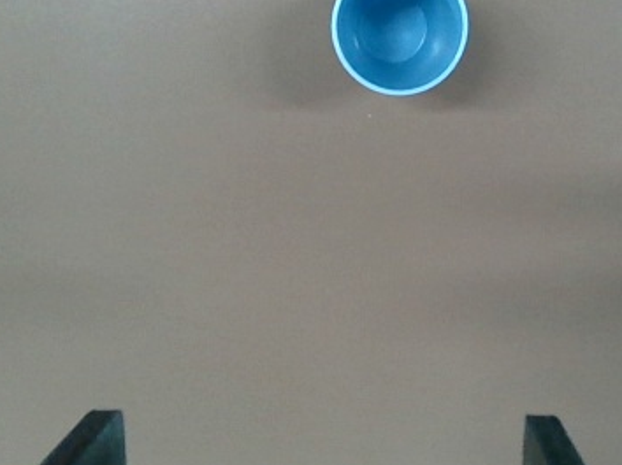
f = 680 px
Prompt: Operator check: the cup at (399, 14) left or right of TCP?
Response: right

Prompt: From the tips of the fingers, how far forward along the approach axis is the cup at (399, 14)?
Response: 0.343 meters

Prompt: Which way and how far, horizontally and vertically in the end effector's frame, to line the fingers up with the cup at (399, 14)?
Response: right by 0.032 meters, then up by 0.143 meters

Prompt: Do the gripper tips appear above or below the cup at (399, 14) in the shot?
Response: below

